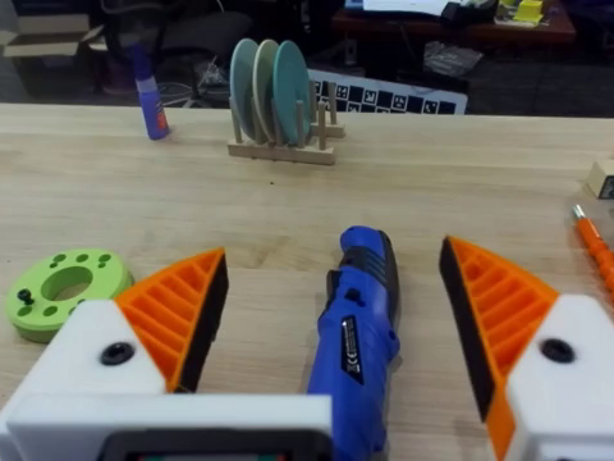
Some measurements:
[request] For this image, determine the depth of pixel (390, 161). (in inches)
[reply] 21.3 inches
[request] How much distance lies between pixel (390, 161) and pixel (5, 41), point to point? (in inches)
[reply] 129.1 inches
[request] Is pixel (232, 129) out past 10 inches from the camera? Return a boolean.
[reply] true
[request] Which is further off, pixel (537, 105) or pixel (452, 51)?
[reply] pixel (537, 105)
